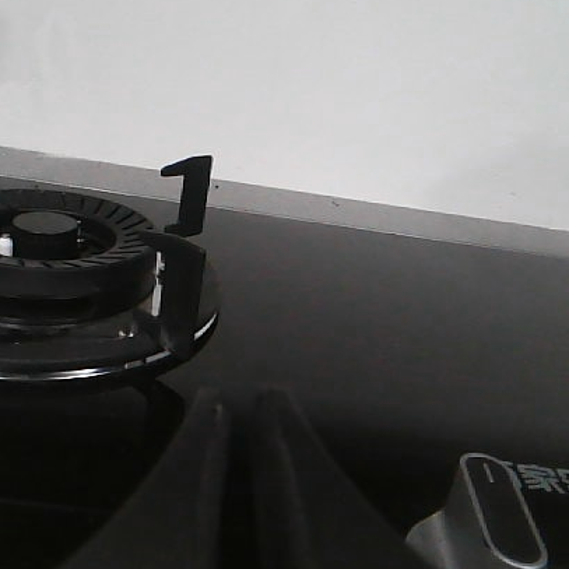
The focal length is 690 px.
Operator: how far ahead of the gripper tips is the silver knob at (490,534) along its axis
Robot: around 39 millimeters
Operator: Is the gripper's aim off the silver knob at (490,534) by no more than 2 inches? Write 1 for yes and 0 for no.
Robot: 0
